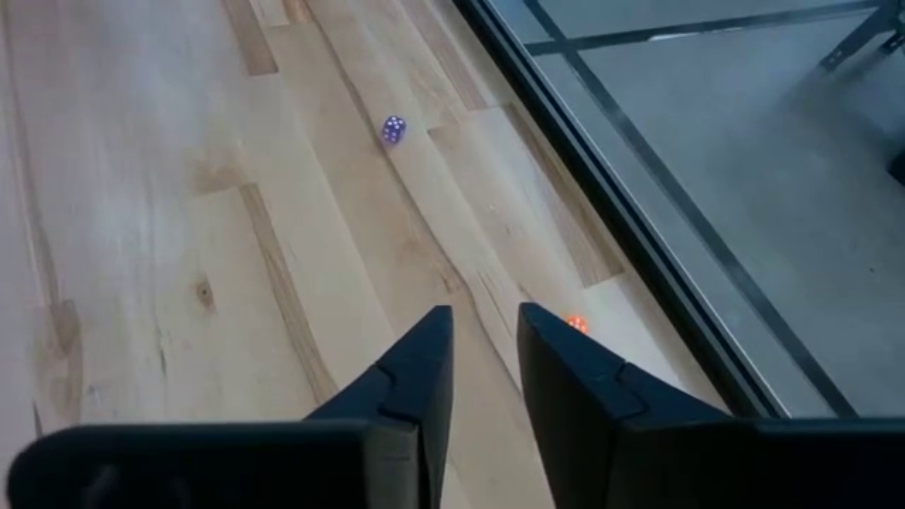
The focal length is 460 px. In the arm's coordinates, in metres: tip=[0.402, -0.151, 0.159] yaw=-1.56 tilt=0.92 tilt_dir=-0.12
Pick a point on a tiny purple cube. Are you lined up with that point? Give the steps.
Tiny purple cube: at (393, 126)
Where the gripper would land if it went straight down: (415, 444)
Error right in the image ≈ -0.028 m
Error up in the image ≈ 0.213 m
Image right, in the arm's axes = (cos(yaw), sin(yaw)) = (cos(-1.56), sin(-1.56)) = (0.011, -1.000)
Image up, in the arm's axes = (-sin(yaw), cos(yaw)) = (1.000, 0.011)
Move = error right × image right + error up × image up = -0.028 × (0.011, -1.000) + 0.213 × (1.000, 0.011) = (0.213, 0.030) m
Goal = tip + move = (0.402, -0.151) + (0.213, 0.030) = (0.615, -0.121) m
Length of the move = √(0.213² + 0.030²) = 0.215 m
Lined up (within 0.02 m)? 0.215 ≥ 0.02, so no
